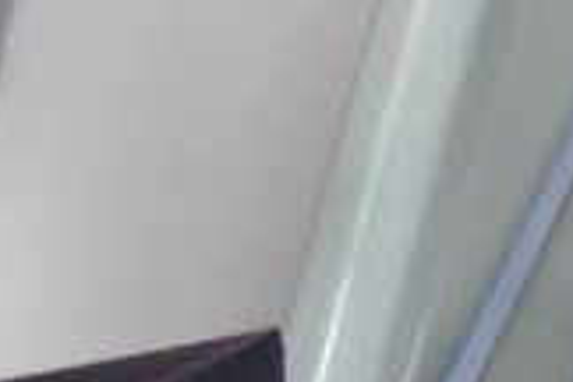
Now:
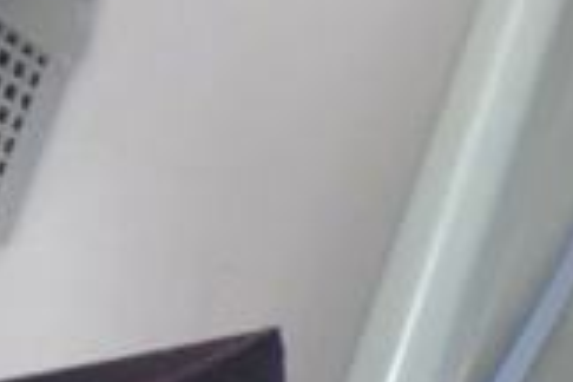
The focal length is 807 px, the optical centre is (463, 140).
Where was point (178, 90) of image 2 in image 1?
[95, 108]
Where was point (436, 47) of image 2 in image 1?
[356, 45]
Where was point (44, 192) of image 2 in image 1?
out of view
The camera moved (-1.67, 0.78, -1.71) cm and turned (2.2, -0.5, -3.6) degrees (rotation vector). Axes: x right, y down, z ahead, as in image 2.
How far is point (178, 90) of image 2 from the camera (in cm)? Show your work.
Same point in image 1: (95, 108)
Lens distortion: too large to triangulate
Depth ~ 22.9 cm
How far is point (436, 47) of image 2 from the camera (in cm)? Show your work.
Same point in image 1: (356, 45)
Lens distortion: small
Without the rotation = (356, 45) rotated by (-2.2, 0.5, 3.6) degrees = (369, 70)
Shift in x = 369 - 436 = -67 px
Pixels from centre = 369 - 463 = -94 px
Depth = (focal length * move right - pixels from centre * move ahead) / shift = (807 * (-1.67) - (-94) * (-1.71)) / (-67) = (-1347.69 - 160.74) / (-67) = -1508.43 / (-67) = 22.5 cm
